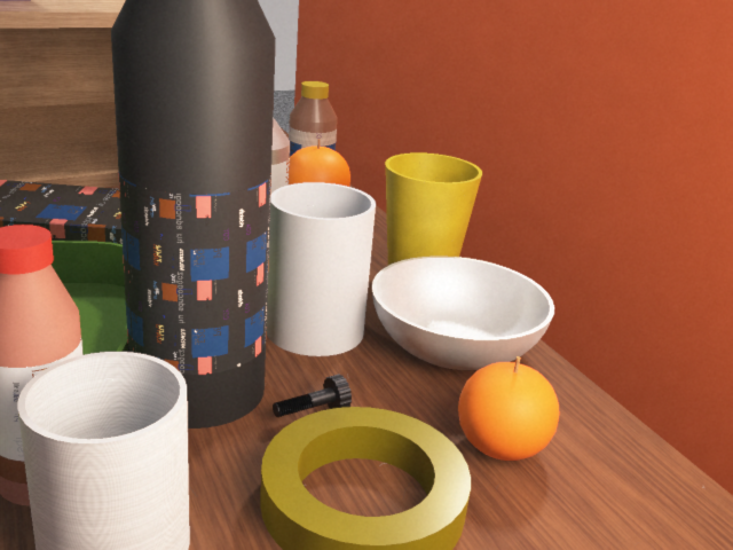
Depth comparison of the mug seen at <318, 267> and the spot at pixel <379, 256>: the farther is the spot at pixel <379, 256>.
Seen from the camera, the cup seen at <428, 204> lies at a depth of 64.1 cm.
The camera's distance to the spot at pixel <349, 453> comes out to 47.5 cm.
Between the spot at pixel <386, 372> and the spot at pixel <688, 450>, the greater distance from the camera belongs to the spot at pixel <688, 450>.
From the viewpoint of this photo, the spot at pixel <381, 250> is 76.7 cm away.
Looking through the camera, the spot at pixel <717, 101> is about 79.7 cm away.
Measured point to point, the mug seen at <318, 267> and the spot at pixel <717, 101> are 49.1 cm apart.
